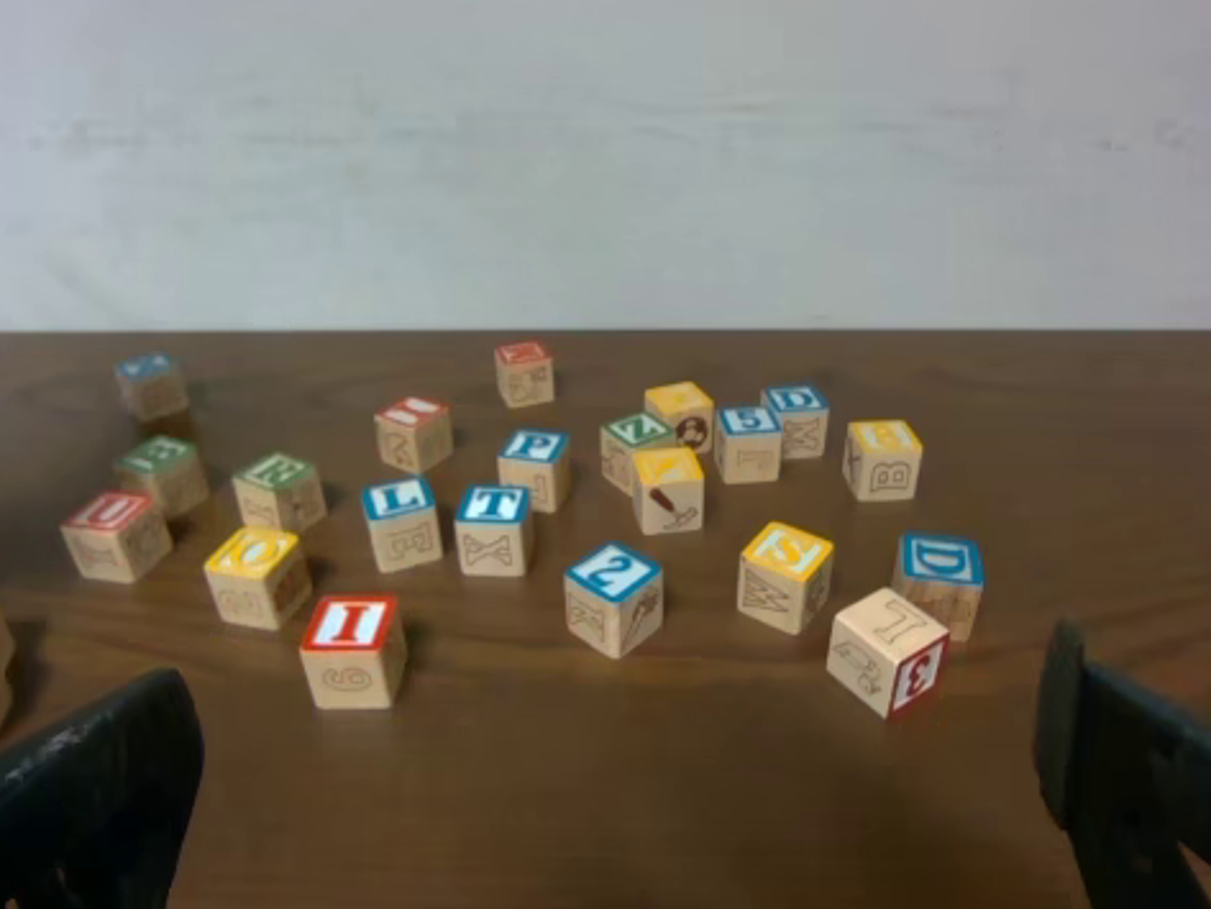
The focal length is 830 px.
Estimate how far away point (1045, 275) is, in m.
0.596
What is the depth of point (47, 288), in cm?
62.9
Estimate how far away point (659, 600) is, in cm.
34.2
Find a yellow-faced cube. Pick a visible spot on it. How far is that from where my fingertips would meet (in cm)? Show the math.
Where the fingertips would meet: at (609, 749), depth ≈ 9.5 cm
Yellow-faced cube: at (787, 559), depth ≈ 34.3 cm
Ahead = object depth - fingertip depth = 34.3 - 9.5 = 24.8 cm
Right of the fingertips ≈ 7.3 cm
Down from the fingertips ≈ 1.3 cm
Distance = √(ahead² + right² + down²) = √(24.8² + 7.3² + 1.3²) = 25.9 cm
